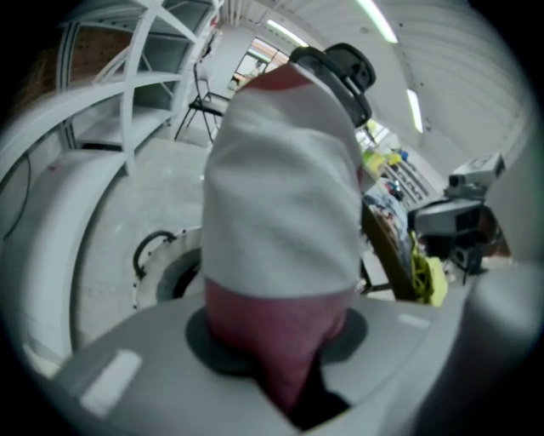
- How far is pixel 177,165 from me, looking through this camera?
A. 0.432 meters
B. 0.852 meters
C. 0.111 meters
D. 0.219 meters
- B
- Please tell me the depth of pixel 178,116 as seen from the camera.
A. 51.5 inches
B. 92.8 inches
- A
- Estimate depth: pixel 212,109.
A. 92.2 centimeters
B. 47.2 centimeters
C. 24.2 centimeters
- A
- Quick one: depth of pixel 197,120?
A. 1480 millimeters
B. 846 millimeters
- A
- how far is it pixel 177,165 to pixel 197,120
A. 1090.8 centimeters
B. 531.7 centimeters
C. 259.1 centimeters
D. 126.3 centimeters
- D
